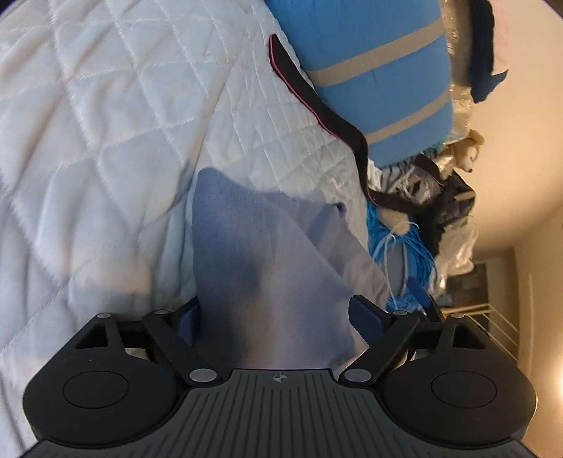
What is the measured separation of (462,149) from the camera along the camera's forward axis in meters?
0.869

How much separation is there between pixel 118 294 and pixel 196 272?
0.149 ft

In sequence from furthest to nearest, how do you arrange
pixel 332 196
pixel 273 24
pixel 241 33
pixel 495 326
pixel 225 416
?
pixel 495 326 > pixel 332 196 > pixel 273 24 > pixel 241 33 > pixel 225 416

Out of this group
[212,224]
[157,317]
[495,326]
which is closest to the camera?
[157,317]

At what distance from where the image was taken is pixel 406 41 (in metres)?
0.333

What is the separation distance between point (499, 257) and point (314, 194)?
470.9 centimetres

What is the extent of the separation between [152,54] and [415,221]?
831 mm

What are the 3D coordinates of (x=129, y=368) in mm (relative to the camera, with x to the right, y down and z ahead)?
(-42, 36, 57)

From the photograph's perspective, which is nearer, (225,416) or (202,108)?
(225,416)

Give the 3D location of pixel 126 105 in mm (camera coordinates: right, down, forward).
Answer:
(-79, -68, 106)

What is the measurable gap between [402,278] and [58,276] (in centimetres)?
85.9

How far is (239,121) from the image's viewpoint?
208 mm

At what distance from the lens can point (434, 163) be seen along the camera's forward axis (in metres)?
0.674

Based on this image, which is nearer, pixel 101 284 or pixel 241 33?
pixel 101 284

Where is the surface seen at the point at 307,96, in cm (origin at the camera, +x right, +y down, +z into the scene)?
(4.4, -22.3, 36.9)

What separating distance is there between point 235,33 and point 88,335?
25.9 centimetres

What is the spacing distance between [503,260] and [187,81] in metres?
5.025

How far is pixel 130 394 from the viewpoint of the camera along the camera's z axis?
48 millimetres

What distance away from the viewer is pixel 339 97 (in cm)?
44.6

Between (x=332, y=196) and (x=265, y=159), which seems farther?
(x=332, y=196)

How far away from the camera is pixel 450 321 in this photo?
0.080 m

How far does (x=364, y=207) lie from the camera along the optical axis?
671 mm

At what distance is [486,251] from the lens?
2.937 m
